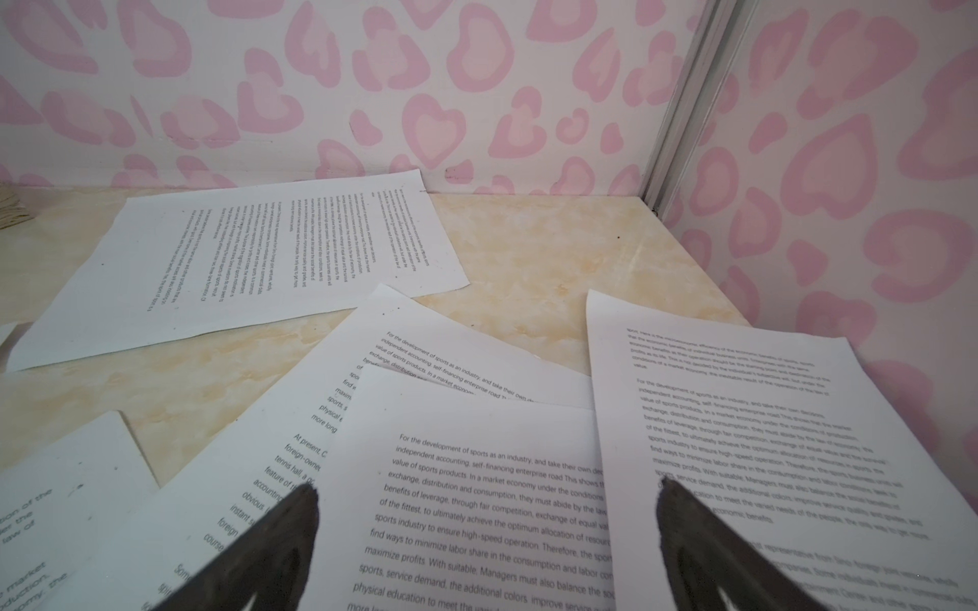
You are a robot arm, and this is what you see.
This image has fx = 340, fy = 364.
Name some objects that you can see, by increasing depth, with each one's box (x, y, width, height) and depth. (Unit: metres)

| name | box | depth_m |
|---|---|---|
| white printed paper sheet | [300, 367, 315, 244] | 0.176 |
| white printed paper sheet | [587, 291, 391, 320] | 0.214 |
| white printed paper sheet | [7, 170, 462, 201] | 0.283 |

